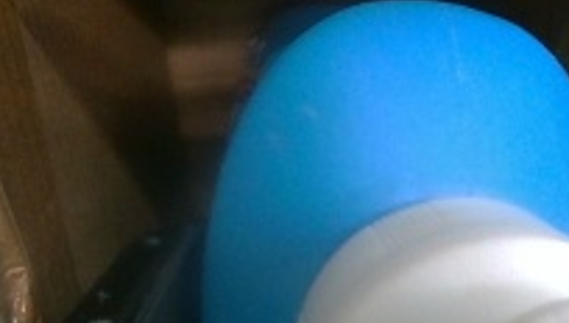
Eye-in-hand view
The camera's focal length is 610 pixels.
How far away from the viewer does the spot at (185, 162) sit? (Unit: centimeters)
25.0 cm.
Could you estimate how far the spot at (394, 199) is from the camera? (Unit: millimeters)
73 mm.
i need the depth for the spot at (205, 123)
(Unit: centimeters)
25.8 cm.
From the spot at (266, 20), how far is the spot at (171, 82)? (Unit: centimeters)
4.5 cm.
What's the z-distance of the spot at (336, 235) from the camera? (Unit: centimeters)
7.3 cm.
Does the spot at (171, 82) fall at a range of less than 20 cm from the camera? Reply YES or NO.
NO.
